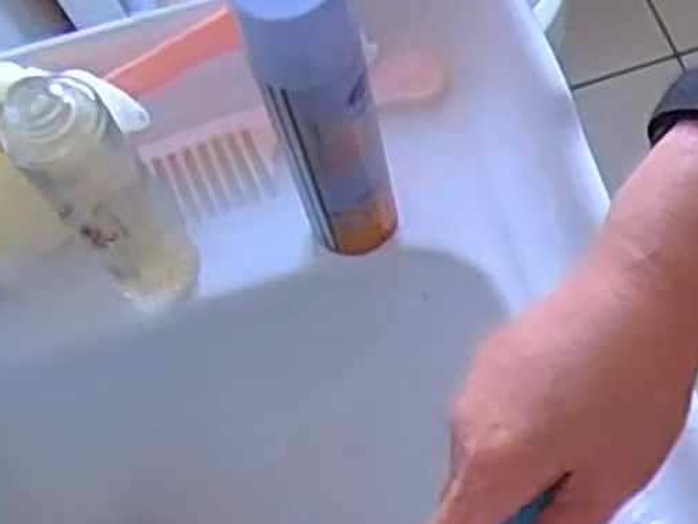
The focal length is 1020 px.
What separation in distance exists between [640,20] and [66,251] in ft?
3.921

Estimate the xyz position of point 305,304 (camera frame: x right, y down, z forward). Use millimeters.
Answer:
(-21, 22, 527)

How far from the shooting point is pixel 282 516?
548mm

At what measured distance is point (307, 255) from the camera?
1.723 ft

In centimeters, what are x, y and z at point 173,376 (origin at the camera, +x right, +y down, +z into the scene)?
(-8.6, 5.8, 52.6)

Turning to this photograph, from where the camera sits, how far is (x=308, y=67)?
0.390 m

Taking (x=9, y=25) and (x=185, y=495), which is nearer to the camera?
(x=185, y=495)

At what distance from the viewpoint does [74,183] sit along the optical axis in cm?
43.1

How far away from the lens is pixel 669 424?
309mm

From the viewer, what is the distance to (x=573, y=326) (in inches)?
12.42

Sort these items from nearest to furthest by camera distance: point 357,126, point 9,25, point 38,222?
point 357,126 < point 38,222 < point 9,25

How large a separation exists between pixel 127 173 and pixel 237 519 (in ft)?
0.681

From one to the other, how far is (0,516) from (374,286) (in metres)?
0.209

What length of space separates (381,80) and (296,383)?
0.166m

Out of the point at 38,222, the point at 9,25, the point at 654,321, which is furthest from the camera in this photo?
the point at 9,25

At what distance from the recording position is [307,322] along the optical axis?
52.9cm

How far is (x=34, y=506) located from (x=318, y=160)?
22.7 cm

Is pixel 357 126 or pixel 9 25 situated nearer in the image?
pixel 357 126

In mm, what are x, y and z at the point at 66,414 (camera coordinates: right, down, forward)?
(-135, 74, 518)

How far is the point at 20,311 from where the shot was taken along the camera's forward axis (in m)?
0.517

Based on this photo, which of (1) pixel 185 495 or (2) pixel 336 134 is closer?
(2) pixel 336 134

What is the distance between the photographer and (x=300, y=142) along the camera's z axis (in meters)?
0.428

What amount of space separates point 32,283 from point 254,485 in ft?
0.489
